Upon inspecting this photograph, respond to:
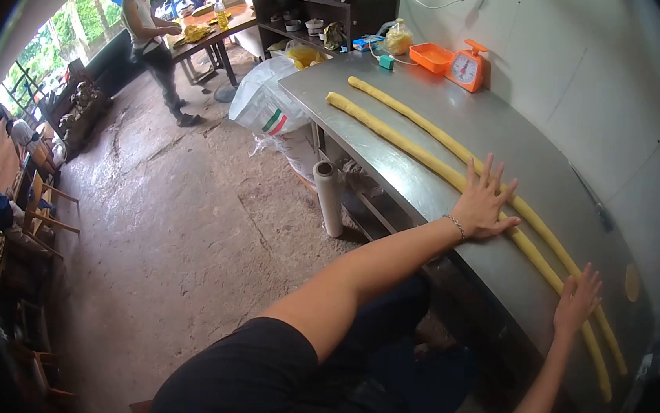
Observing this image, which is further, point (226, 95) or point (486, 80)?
point (226, 95)

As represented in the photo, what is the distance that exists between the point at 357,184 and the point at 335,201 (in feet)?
0.420

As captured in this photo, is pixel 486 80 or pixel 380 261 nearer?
pixel 380 261

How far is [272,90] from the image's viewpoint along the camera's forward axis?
0.790 metres

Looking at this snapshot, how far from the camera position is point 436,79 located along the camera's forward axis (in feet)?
2.266

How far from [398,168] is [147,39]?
1991 millimetres

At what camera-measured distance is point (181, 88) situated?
7.521 feet

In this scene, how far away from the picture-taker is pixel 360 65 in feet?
2.395

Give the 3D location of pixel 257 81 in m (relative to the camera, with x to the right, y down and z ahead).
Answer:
(-0.321, -0.542, 0.918)

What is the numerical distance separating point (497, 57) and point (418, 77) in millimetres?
306

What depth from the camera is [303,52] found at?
1.251 meters

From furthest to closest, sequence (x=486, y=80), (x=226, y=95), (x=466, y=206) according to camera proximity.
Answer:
(x=226, y=95), (x=486, y=80), (x=466, y=206)

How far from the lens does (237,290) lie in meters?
1.128

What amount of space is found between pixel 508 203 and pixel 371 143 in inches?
14.35

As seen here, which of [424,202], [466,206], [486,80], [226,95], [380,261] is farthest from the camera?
[226,95]

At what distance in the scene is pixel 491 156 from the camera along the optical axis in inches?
17.13

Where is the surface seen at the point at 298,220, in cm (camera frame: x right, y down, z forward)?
(-17.2, 7.9, 131.9)

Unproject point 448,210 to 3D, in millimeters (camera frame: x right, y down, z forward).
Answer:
(249, 10, 463)

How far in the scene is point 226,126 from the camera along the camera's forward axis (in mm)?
1760

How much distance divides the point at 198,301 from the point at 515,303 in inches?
52.76

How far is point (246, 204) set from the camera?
138.8 cm

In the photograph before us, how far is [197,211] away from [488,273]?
151.8 centimetres
